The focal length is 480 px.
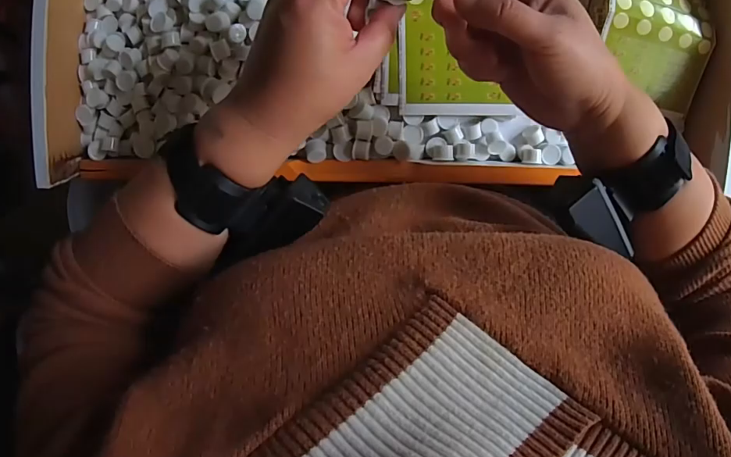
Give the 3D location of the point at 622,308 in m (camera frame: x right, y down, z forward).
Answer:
(0.127, 0.042, 0.213)

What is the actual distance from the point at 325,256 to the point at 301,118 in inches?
2.87

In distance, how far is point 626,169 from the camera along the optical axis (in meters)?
0.257

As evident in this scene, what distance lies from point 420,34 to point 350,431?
0.287 meters

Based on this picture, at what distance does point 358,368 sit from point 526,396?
0.235 ft

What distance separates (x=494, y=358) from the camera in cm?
19.8

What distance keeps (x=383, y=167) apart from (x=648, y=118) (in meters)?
0.200

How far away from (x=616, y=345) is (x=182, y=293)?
9.51 inches

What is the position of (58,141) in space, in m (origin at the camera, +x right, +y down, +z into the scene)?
(-0.250, -0.065, 0.328)

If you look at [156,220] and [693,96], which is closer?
[156,220]

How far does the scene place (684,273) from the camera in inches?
10.43

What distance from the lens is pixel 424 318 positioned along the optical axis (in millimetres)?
211

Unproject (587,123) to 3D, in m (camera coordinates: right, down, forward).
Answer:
(0.128, -0.059, 0.250)

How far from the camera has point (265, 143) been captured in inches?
9.77

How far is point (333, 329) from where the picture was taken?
0.212 m

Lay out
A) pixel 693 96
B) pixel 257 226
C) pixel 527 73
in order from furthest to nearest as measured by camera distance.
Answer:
pixel 693 96 → pixel 257 226 → pixel 527 73

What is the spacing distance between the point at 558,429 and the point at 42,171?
384 mm

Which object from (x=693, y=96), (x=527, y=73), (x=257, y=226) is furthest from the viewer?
(x=693, y=96)

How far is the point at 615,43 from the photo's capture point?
12.81 inches

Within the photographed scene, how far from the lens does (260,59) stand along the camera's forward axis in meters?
0.236

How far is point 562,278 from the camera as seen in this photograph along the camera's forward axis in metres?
0.226

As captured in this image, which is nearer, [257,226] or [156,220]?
[156,220]
